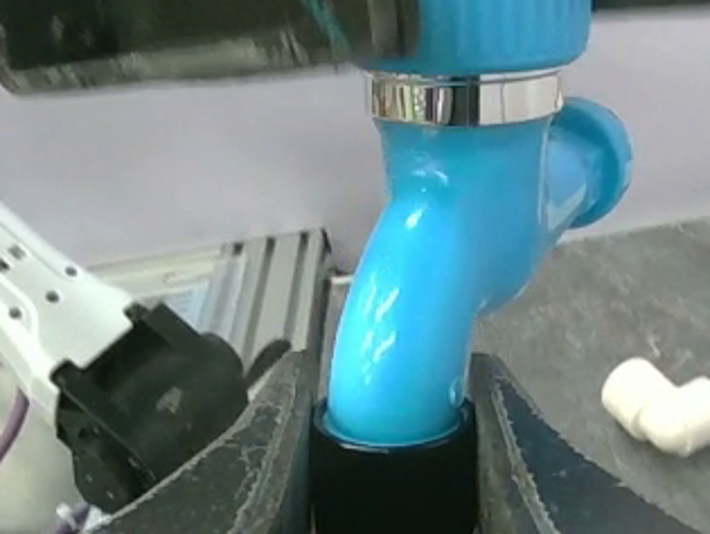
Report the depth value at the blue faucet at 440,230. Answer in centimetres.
about 11.9 centimetres
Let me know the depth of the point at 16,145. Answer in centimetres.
about 73.3 centimetres
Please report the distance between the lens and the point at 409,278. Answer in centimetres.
about 11.8 centimetres
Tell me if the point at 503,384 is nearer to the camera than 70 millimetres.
no
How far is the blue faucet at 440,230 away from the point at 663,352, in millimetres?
about 473 millimetres
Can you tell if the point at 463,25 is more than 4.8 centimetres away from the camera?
yes
